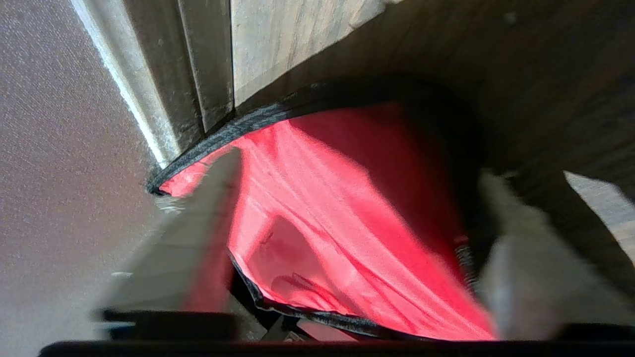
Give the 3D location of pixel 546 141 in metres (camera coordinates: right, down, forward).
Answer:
(0.088, -0.015, 0.124)

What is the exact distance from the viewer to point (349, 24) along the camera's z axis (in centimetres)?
14.4

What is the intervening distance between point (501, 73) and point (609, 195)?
0.06 metres

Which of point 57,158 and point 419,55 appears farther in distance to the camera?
point 57,158

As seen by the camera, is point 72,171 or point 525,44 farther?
point 72,171

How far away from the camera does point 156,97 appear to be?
22.1 cm

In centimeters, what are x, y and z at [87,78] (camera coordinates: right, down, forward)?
(-12.9, -5.7, 17.7)

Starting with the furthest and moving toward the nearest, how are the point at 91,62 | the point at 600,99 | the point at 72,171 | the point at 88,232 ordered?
the point at 88,232, the point at 72,171, the point at 91,62, the point at 600,99

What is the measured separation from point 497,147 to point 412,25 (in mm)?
62

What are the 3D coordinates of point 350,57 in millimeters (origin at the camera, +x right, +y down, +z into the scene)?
(15, -61, 160)

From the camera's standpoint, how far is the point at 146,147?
26.1 cm

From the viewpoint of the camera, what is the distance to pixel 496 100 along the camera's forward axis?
0.13 m

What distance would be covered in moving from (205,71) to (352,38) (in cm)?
13.0

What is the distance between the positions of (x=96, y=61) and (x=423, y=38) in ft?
0.56

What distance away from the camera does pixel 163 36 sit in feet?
0.60

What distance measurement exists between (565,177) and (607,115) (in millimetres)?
33

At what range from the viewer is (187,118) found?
26.7 centimetres

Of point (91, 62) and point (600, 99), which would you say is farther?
point (91, 62)

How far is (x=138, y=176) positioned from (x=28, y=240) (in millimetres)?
90

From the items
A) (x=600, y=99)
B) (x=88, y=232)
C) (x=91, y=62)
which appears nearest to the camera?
(x=600, y=99)

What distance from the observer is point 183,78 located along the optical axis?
0.22m

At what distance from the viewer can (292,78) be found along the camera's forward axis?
202 millimetres

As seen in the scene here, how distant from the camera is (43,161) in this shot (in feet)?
0.65
